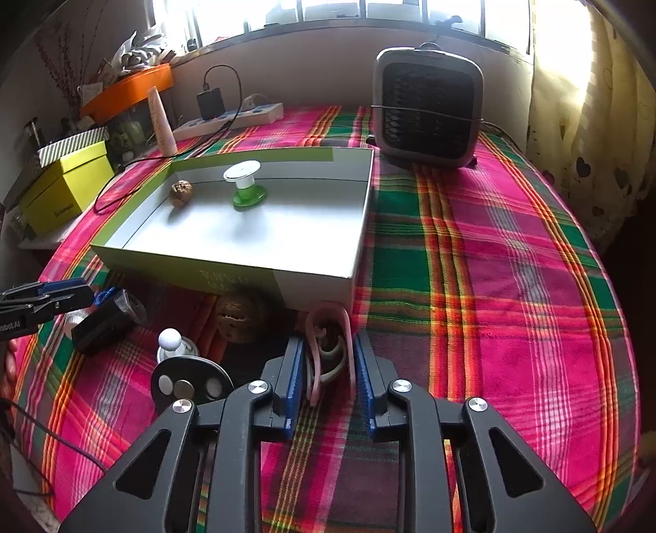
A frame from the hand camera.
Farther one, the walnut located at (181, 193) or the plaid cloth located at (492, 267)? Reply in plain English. The walnut, it's more distant.
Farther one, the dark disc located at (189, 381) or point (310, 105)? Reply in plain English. Point (310, 105), it's more distant.
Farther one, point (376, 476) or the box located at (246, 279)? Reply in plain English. The box located at (246, 279), it's more distant.
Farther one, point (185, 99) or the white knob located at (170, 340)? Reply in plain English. Point (185, 99), it's more distant.
